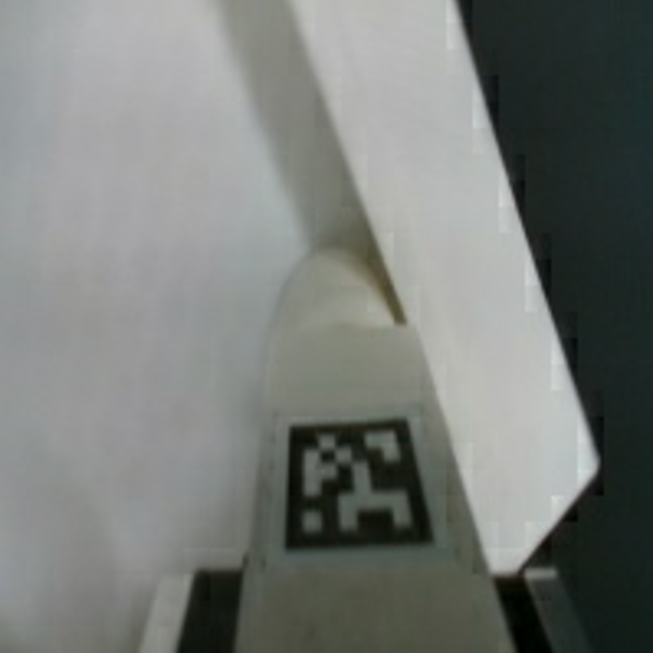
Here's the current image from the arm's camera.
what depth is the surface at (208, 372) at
0.142 m

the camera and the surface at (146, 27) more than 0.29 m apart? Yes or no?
no

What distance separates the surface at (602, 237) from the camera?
0.148 m

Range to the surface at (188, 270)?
0.137 m

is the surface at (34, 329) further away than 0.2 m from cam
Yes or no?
no

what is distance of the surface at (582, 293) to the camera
0.150 m

